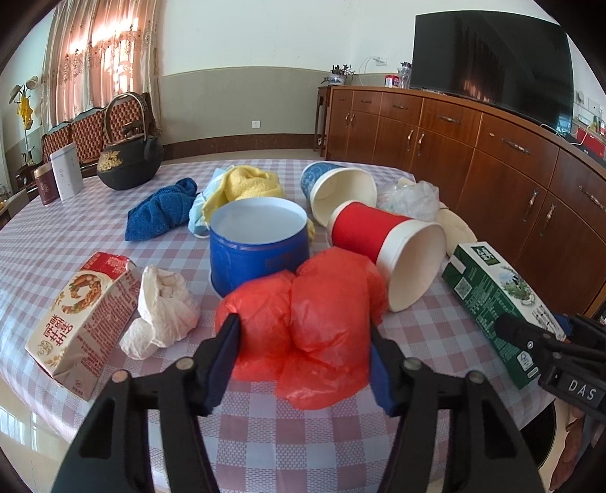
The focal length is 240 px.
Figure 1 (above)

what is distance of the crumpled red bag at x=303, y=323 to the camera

Approx. 9.2 centimeters

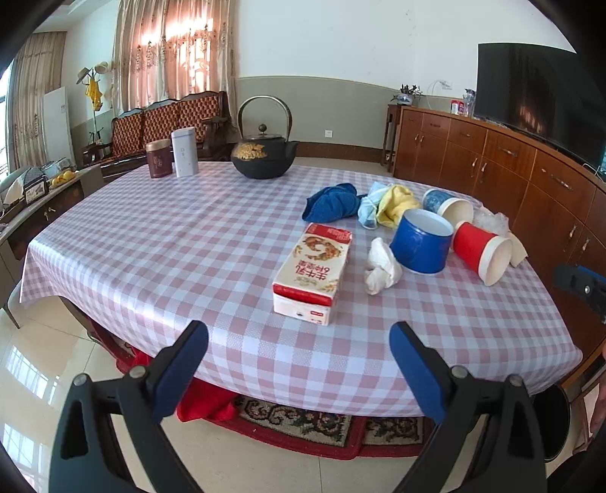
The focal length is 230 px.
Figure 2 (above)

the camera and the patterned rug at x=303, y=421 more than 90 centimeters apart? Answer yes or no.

No

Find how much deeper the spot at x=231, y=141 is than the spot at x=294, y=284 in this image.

Approx. 218.6 centimeters

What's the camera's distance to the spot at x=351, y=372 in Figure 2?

Approx. 16.7 centimeters

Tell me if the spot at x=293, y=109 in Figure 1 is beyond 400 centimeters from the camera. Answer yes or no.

No

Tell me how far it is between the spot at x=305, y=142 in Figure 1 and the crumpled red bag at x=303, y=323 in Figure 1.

Approx. 276.6 centimeters

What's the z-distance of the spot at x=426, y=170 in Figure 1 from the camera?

Approx. 105.4 centimeters

